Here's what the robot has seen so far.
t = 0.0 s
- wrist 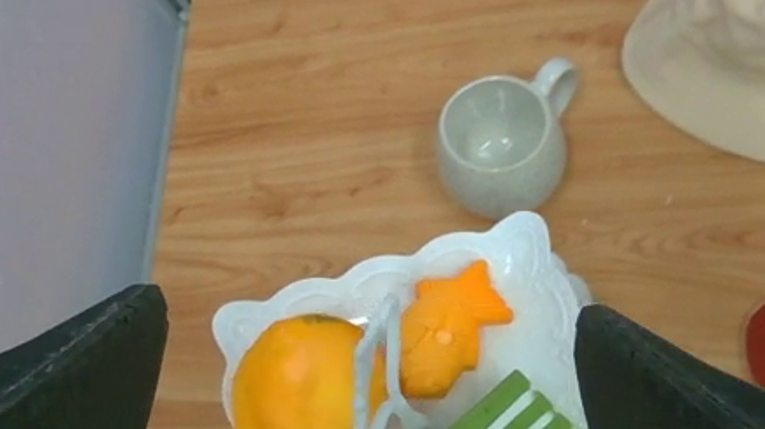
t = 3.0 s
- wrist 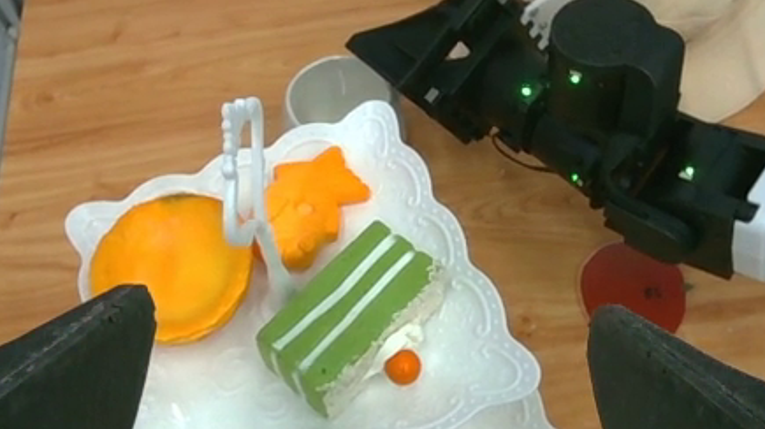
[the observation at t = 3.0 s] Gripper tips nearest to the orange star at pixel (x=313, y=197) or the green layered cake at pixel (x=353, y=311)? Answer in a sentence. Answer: Relative to the fingertips, the closer of the orange star at pixel (x=313, y=197) and the green layered cake at pixel (x=353, y=311) is the green layered cake.
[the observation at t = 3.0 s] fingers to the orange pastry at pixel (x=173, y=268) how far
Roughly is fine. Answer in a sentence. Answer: Measured from the fingertips, the orange pastry at pixel (x=173, y=268) is 15 centimeters away.
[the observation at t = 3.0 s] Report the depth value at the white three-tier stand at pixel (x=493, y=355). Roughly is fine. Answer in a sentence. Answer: The photo places the white three-tier stand at pixel (x=493, y=355) at a depth of 28 centimeters.
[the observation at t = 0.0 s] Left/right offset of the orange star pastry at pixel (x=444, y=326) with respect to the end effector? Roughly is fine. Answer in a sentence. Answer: Taken left-right from the claw, the orange star pastry at pixel (x=444, y=326) is located 3 centimeters right.
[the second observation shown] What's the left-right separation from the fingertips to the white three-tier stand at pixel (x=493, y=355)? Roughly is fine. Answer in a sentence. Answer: The left-right offset of the white three-tier stand at pixel (x=493, y=355) with respect to the end effector is 4 centimeters right.
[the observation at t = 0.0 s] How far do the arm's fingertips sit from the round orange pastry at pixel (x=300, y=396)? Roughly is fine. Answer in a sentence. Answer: The separation between the fingertips and the round orange pastry at pixel (x=300, y=396) measures 14 centimeters.
